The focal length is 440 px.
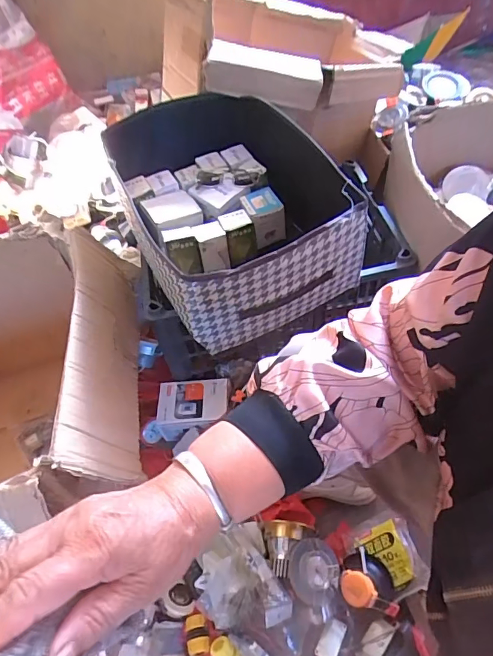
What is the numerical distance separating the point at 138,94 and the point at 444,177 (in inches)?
57.58

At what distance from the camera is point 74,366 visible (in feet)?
2.031

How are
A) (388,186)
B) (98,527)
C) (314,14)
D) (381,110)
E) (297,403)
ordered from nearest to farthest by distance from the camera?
(98,527) < (297,403) < (388,186) < (381,110) < (314,14)

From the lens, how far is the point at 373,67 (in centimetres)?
93.9

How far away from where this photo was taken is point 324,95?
86.3 centimetres

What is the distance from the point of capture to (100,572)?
0.226m

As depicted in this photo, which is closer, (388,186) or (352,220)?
(352,220)

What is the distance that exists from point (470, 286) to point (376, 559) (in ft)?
1.923

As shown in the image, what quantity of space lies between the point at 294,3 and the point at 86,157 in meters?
0.704

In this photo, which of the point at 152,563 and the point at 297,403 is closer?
the point at 152,563

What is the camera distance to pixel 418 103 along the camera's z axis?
1.101 m

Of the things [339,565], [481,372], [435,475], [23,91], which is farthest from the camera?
[23,91]

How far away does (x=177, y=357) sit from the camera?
86.8cm

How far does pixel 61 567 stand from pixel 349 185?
1.925 feet

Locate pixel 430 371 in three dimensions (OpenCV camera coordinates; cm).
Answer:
(12.8, 3.0, 30.3)

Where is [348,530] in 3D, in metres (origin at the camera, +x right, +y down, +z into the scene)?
(0.176, 0.350, 0.749)

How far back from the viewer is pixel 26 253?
2.710ft

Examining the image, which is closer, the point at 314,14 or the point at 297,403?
the point at 297,403

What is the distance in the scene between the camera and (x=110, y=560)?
22.9 centimetres

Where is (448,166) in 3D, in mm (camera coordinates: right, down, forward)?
(449, -358, 984)

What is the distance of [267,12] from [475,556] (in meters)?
1.304

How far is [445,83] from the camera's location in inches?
43.60
